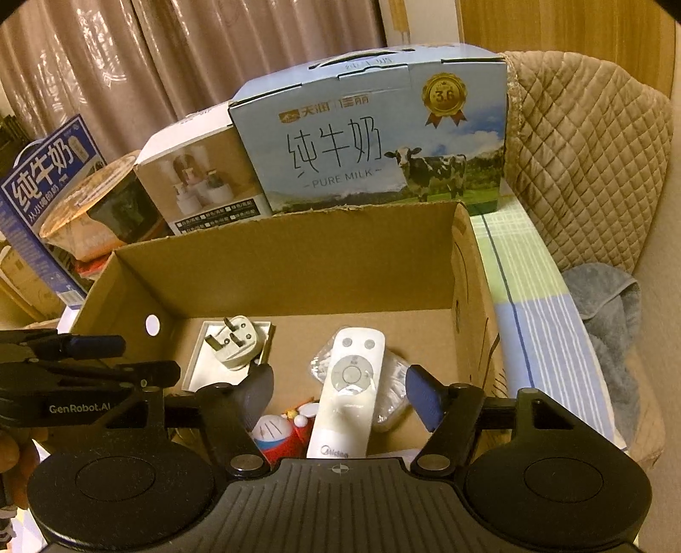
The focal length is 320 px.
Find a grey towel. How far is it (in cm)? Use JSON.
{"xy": [609, 306], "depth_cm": 44.5}
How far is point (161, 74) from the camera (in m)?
0.857
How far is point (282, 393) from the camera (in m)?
0.278
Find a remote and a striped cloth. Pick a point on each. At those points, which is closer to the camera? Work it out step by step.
Remote: at (347, 391), depth: about 22.1 cm
Striped cloth: at (524, 298), depth: about 28.2 cm
Comparison: 22.1 < 28.2
Closer: remote
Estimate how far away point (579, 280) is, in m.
0.478
